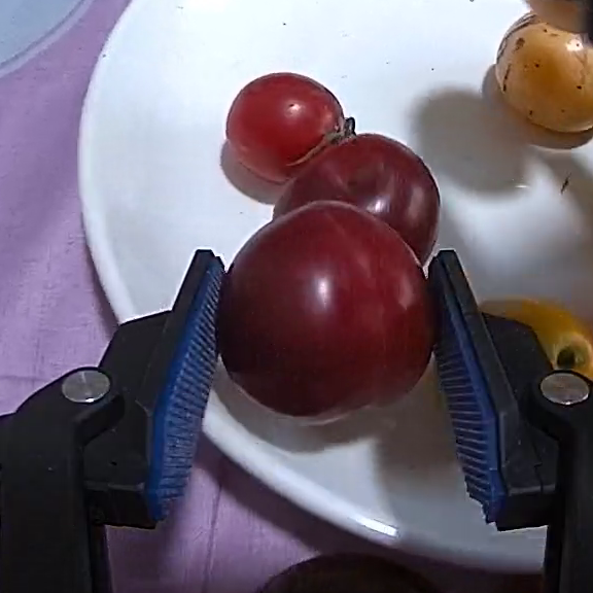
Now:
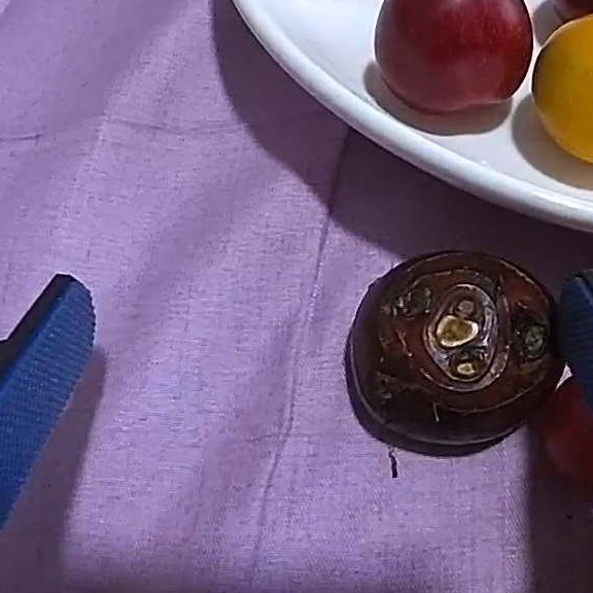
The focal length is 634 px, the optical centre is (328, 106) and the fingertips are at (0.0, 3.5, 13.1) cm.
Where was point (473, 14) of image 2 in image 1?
[358, 300]
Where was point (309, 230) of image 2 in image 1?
[198, 503]
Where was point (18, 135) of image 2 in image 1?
out of view
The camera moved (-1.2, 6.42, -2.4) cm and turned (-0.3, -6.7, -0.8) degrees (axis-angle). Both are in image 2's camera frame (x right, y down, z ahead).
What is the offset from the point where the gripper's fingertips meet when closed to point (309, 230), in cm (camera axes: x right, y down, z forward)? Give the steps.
Match in image 1: (198, 503)
Lens distortion: too large to triangulate
Depth ≈ 15.5 cm
Right of the camera = (x - centre x) × depth / focal length = (309 - 328) × 15.5 / 634 = -0.5 cm
Down from the camera = (y - centre y) × depth / focal length = (230 - 106) × 15.5 / 634 = 3.0 cm
From the fingertips = (right, down, depth) - fingertips = (-0.5, 3.0, 15.5) - (0.0, 3.5, 13.1) = (-0.5, -0.5, 2.4) cm
Would the fingertips close on that exact spot? no
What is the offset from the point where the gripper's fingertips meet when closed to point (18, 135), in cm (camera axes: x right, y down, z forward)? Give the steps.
Match in image 1: out of view, so can't triangulate
Depth ≈ 18.0 cm
Right of the camera ≈ -9.6 cm
Down from the camera ≈ 0.9 cm
From the fingertips = (right, down, depth) - fingertips = (-9.6, 0.9, 18.0) - (0.0, 3.5, 13.1) = (-9.6, -2.6, 4.9) cm
Would the fingertips close on that exact spot? no
